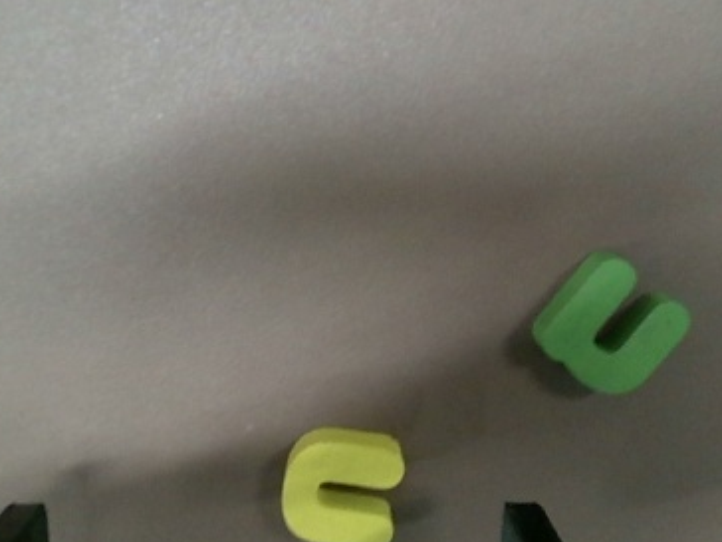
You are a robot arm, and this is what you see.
How far is the point at 338,44 from the point at 141,384 in millimetres? Answer in JSON. Answer: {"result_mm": 81}
I need to know if the point at 141,384 is closer than 80 millimetres to the camera. Answer in JSON. Answer: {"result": false}
Say whether the point at 360,14 is located less than 200 millimetres from the camera that shot this. Answer in JSON. Answer: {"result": true}
